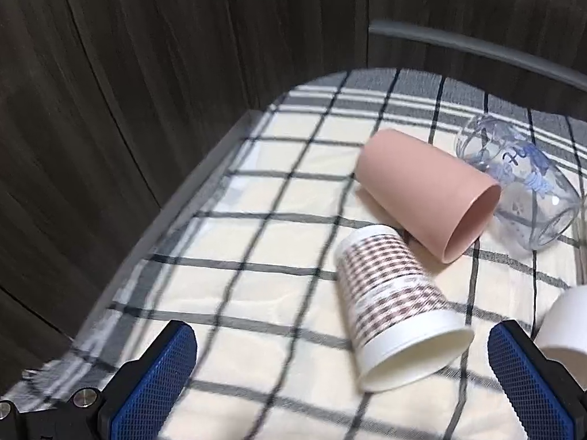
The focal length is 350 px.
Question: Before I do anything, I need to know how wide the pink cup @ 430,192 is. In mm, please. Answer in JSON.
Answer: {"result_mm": 66}

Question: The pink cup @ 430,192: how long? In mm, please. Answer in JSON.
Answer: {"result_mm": 121}

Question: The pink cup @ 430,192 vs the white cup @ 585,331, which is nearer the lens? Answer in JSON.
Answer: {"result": "white cup"}

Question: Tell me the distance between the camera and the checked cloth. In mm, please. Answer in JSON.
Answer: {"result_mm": 192}

